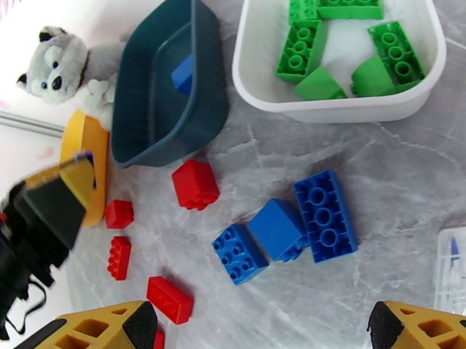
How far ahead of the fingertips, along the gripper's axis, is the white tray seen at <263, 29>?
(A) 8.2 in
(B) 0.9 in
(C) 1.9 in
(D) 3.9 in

A

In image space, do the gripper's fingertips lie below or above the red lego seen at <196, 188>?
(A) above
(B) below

B

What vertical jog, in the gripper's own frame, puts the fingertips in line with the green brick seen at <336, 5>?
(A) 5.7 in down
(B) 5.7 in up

B

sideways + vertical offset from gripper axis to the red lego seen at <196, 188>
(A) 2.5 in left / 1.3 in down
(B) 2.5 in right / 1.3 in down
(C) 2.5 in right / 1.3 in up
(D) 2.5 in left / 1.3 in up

A

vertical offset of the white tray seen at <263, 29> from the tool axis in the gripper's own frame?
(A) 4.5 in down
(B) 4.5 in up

B

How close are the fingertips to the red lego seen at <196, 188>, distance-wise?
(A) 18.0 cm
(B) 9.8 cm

A

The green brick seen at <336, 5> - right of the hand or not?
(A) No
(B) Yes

B

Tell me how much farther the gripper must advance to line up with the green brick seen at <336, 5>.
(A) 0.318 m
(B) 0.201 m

B

